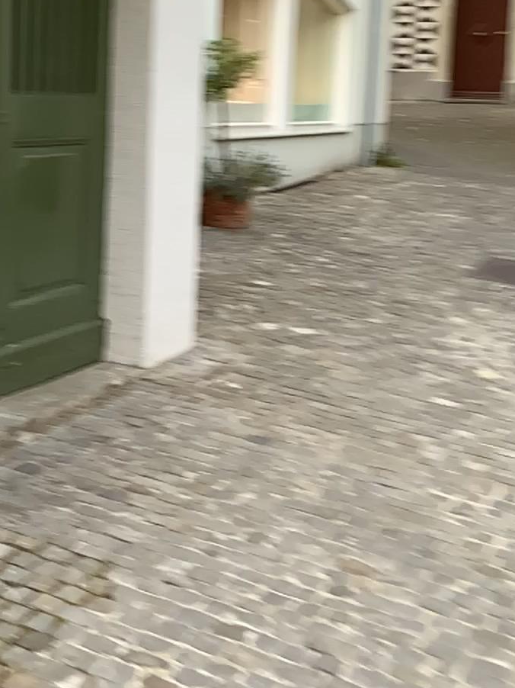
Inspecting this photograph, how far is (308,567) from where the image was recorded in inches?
129

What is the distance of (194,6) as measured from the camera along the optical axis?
4799 mm

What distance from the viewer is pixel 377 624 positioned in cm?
302

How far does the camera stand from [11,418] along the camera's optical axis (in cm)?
410

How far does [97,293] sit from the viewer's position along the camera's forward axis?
4841mm

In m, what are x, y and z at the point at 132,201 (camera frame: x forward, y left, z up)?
(4.77, 0.50, 0.56)

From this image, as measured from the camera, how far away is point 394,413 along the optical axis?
4719 millimetres

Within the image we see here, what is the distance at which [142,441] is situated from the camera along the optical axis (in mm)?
4089

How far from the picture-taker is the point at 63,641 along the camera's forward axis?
2.74 metres

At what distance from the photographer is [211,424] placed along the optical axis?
4349 millimetres
